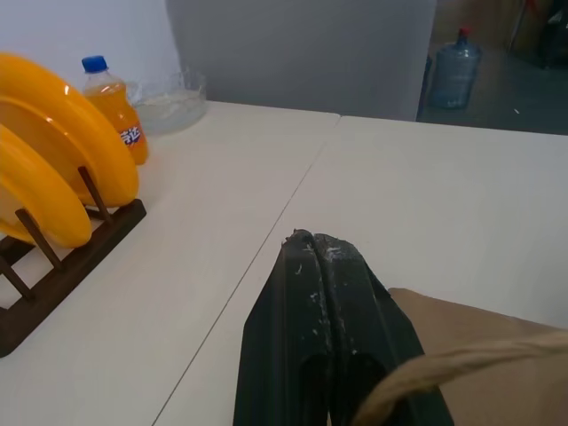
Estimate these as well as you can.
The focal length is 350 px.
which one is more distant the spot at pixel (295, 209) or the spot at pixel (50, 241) the spot at pixel (295, 209)
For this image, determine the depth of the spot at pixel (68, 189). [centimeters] 28.6 centimetres
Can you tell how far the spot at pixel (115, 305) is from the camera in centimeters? 32.0 centimetres
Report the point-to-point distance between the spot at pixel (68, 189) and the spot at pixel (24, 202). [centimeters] 3.3 centimetres
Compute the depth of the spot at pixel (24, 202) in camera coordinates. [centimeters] 27.7 centimetres
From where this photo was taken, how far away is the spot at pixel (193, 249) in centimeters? 36.6 centimetres
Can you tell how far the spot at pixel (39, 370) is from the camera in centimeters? 27.9 centimetres
